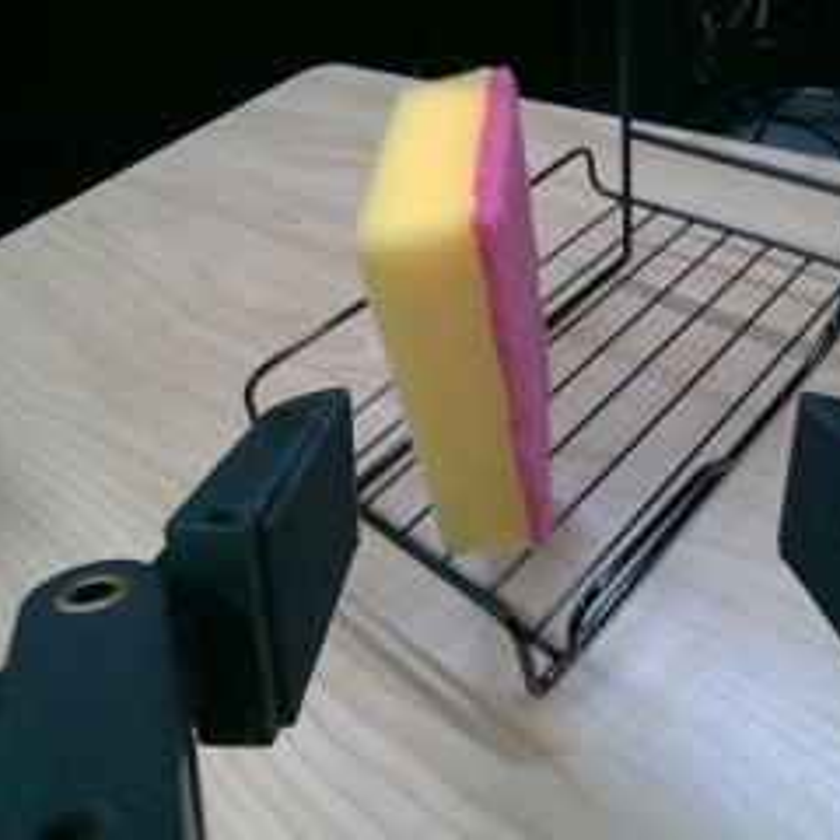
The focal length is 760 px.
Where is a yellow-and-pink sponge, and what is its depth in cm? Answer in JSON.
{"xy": [460, 316], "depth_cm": 15.4}
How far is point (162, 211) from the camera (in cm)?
47.4
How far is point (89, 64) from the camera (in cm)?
76.8
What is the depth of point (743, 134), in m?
1.705
